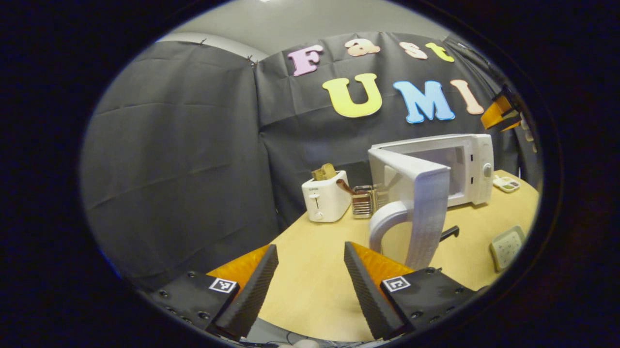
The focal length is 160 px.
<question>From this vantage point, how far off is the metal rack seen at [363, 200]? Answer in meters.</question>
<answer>Depth: 0.528 meters.</answer>
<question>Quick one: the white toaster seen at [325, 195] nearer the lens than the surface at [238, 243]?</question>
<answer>Yep.</answer>
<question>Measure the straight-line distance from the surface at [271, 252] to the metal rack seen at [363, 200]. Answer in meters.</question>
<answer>Just about 0.465 meters.</answer>
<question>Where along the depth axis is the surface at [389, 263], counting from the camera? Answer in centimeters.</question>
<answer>9.2 centimeters, roughly.</answer>
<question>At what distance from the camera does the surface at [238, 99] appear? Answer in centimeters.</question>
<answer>82.9 centimeters, roughly.</answer>
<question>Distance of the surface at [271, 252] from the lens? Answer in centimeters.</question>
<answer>Maybe 12.4 centimeters.</answer>
